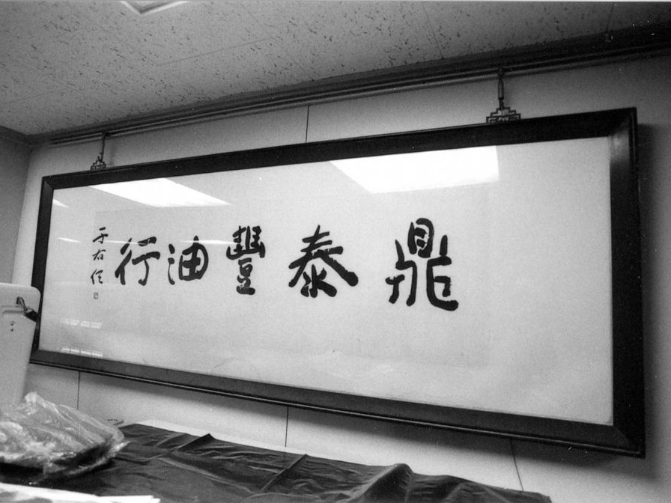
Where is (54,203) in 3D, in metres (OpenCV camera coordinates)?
(-1.50, -0.25, 2.17)

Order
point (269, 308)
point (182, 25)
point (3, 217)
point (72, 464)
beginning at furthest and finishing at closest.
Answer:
point (3, 217) → point (269, 308) → point (182, 25) → point (72, 464)

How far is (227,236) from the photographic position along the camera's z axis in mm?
1710

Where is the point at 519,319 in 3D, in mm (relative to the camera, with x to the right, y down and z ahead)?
(552, 204, 1261)

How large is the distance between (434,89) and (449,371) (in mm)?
1002

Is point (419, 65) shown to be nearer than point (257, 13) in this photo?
No

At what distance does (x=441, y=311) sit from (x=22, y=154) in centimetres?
250

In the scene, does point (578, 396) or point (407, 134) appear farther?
point (407, 134)

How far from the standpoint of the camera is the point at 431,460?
1.35 m

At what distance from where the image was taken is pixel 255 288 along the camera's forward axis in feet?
5.31

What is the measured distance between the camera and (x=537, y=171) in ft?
4.28

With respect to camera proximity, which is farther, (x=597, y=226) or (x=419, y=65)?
(x=419, y=65)

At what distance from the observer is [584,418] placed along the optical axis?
117 centimetres

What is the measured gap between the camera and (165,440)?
146 centimetres

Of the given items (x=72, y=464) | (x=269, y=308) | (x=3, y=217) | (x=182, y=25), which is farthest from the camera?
(x=3, y=217)

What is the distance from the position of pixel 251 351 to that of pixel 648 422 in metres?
1.27

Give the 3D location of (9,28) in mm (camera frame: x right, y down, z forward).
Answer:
(-1103, -754, 1373)

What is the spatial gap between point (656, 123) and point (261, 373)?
153 cm

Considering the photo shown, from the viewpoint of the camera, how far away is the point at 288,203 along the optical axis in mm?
1620

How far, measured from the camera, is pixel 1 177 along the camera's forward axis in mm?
2250

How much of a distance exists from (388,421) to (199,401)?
0.84 metres

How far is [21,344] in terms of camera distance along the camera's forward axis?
1.49 meters

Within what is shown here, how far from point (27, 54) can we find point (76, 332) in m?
1.23
